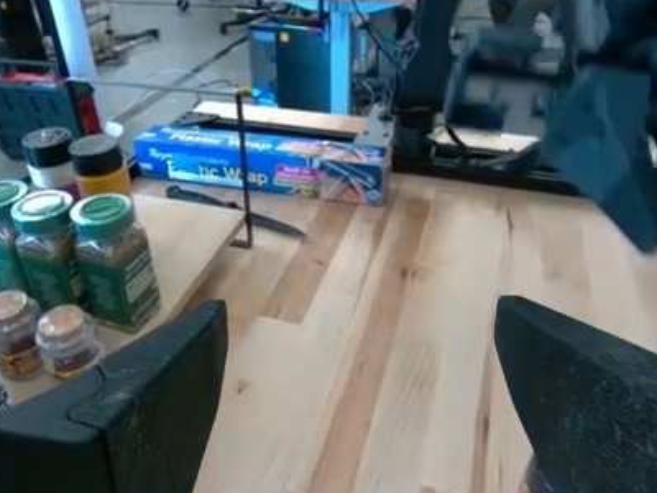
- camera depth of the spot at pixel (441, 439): 41.1 centimeters
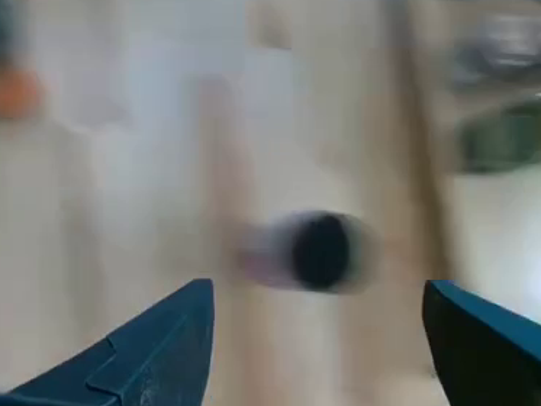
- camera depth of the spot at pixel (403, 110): 41.3 centimeters
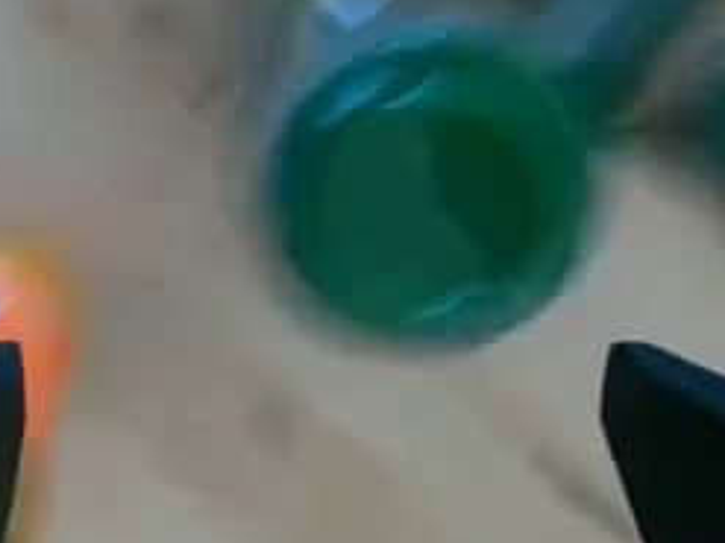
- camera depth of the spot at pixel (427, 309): 13.0 centimeters
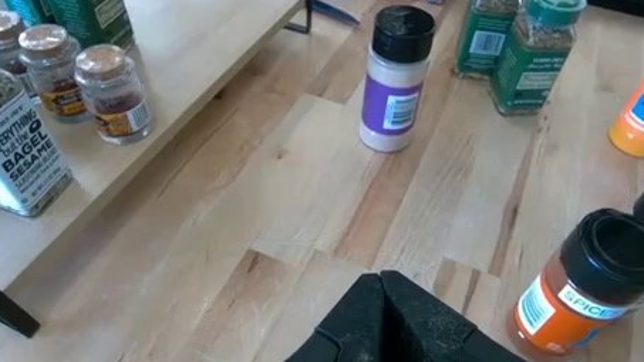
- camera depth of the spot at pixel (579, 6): 37.0 centimeters
